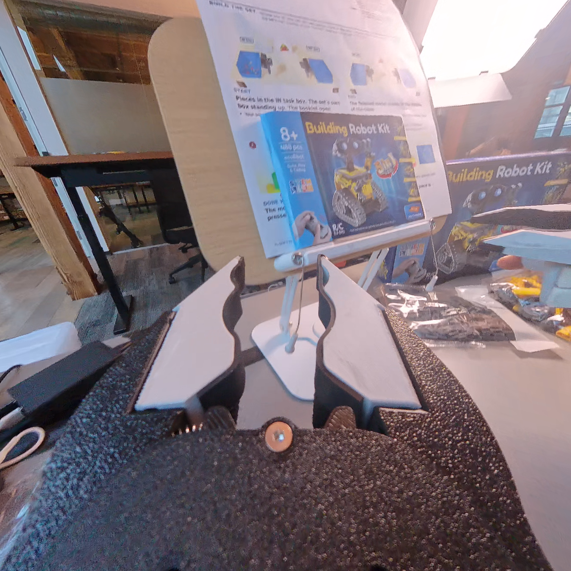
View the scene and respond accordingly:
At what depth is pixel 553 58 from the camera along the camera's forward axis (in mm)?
442

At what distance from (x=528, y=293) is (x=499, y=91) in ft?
1.386

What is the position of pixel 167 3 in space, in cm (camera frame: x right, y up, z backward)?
(-124.2, 296.3, -251.6)

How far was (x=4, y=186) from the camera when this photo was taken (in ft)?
14.221

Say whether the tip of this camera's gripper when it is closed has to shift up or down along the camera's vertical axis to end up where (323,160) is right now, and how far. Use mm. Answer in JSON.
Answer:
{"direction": "up", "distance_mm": 111}

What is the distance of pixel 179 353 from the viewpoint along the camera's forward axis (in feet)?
0.250

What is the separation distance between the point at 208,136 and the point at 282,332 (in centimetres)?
26.7

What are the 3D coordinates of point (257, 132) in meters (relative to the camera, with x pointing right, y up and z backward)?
(-0.026, 0.142, -0.222)

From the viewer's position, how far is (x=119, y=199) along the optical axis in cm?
443.8

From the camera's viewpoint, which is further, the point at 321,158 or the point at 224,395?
the point at 321,158

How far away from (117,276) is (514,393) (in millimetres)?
2971

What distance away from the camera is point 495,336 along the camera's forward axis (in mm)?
327

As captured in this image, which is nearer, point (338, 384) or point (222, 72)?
point (338, 384)

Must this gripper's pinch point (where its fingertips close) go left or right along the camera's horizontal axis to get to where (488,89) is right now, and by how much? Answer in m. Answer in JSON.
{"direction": "right", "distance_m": 0.414}

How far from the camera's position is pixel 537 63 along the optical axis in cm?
45.8

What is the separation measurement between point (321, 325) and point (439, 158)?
0.930 feet

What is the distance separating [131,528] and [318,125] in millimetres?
290

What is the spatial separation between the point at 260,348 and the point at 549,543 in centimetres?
29.9

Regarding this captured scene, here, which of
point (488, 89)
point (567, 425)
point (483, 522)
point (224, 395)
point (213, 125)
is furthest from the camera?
point (488, 89)

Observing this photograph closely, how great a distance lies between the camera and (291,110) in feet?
0.784

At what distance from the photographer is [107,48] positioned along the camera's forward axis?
2685 millimetres

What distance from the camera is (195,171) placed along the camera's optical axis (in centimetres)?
20.5

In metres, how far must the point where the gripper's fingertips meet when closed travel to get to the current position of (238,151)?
0.130

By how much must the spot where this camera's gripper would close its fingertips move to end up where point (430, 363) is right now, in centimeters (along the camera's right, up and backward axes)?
(4.4, -3.8, 7.9)

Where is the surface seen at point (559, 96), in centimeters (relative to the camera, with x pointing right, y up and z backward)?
(54.2, 37.3, -47.3)

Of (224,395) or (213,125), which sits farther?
(213,125)

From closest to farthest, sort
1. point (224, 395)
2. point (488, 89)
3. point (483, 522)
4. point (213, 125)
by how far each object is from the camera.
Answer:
point (483, 522), point (224, 395), point (213, 125), point (488, 89)
